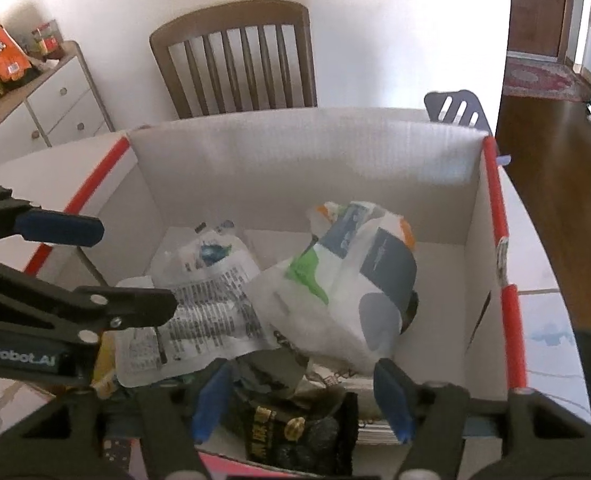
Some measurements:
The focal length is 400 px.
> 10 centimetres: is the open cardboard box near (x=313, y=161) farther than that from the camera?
yes
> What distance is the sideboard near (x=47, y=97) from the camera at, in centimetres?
90.6 centimetres
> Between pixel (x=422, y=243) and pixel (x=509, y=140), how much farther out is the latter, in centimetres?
129.8 centimetres
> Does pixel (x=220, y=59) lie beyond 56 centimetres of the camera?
yes
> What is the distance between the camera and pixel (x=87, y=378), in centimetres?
11.4 centimetres
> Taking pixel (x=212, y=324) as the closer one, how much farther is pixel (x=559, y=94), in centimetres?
163.2 centimetres
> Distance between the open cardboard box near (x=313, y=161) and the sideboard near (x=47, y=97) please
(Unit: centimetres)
100.7 centimetres
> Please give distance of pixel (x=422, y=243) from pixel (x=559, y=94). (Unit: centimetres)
230.4 centimetres
